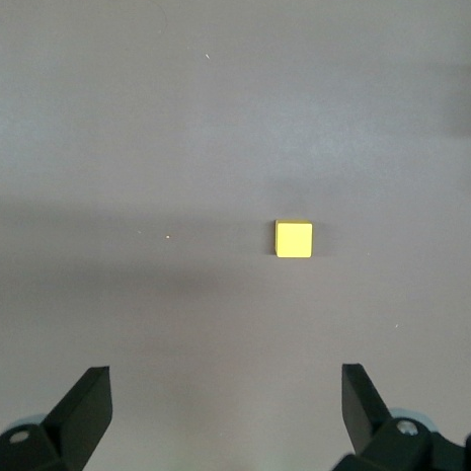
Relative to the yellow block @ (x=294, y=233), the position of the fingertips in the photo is lower.
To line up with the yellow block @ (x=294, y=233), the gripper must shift right.
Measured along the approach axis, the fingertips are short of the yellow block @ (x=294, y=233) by 40 centimetres.
